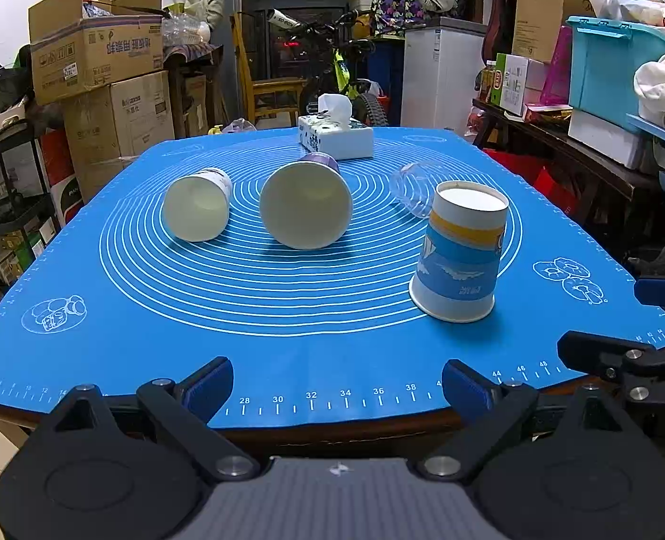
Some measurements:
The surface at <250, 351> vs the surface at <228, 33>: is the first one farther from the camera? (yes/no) no
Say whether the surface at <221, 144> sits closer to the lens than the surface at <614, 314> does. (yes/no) no
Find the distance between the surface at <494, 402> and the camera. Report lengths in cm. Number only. 9.5
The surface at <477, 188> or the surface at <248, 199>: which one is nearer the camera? surface at <477, 188>
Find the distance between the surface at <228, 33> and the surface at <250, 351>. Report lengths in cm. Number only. 219.3
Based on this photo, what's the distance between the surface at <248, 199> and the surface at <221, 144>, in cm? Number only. 30.7
